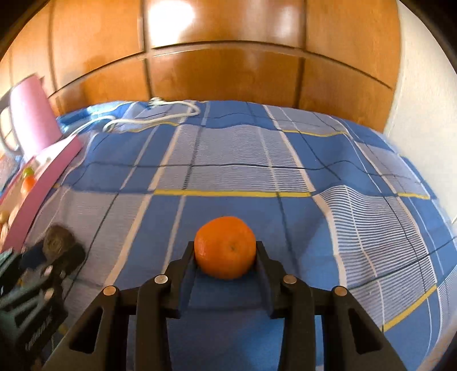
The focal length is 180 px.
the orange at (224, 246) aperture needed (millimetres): 37
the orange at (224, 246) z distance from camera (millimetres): 95
